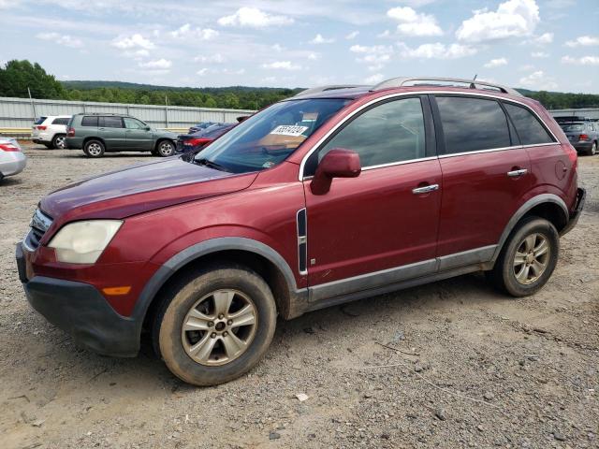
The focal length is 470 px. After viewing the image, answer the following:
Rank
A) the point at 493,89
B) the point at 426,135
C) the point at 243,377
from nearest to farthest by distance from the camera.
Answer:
the point at 243,377, the point at 426,135, the point at 493,89

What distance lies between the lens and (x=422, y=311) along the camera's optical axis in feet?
12.9

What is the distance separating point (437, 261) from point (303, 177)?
4.33 feet

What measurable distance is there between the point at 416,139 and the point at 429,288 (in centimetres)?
159

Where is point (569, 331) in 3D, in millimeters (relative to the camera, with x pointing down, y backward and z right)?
(816, -3598, 2056)

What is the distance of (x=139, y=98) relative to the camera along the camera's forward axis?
3024 inches

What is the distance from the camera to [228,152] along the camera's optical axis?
3559mm

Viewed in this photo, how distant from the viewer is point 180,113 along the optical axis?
34.3 meters

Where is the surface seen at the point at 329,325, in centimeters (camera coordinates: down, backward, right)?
(79, -369, 24)

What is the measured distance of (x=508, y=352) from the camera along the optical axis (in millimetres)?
3266

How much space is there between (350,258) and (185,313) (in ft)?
3.73

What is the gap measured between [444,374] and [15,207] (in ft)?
24.8

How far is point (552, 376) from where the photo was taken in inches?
117

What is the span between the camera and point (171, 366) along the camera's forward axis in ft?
8.88

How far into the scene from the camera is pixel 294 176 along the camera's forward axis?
2.96 meters

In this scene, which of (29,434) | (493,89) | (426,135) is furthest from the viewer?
(493,89)

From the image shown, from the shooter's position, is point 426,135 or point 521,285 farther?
point 521,285

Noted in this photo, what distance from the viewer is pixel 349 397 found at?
9.07 ft

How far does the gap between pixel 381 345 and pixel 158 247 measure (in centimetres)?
174

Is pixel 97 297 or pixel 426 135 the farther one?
pixel 426 135

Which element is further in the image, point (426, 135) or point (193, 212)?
point (426, 135)

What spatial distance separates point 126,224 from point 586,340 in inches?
129

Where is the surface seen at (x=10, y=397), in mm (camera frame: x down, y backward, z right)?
(1011, -2766, -1690)
